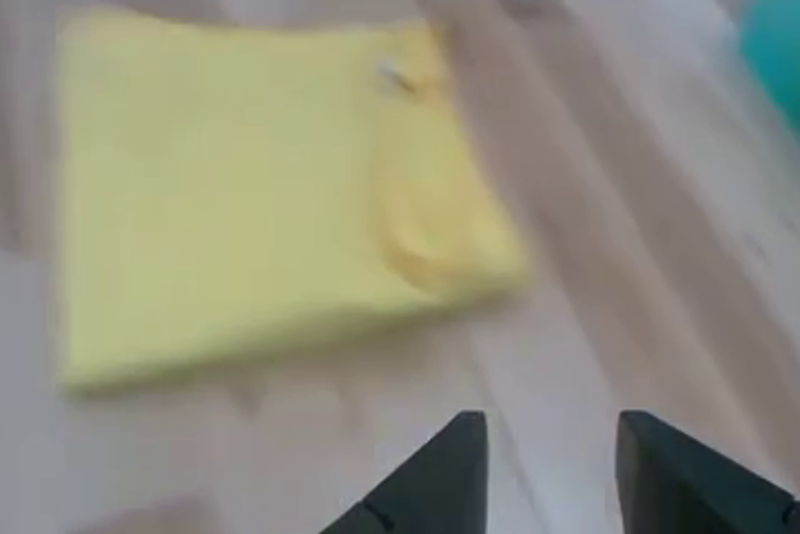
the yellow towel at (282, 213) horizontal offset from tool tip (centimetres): 8.1 to the left
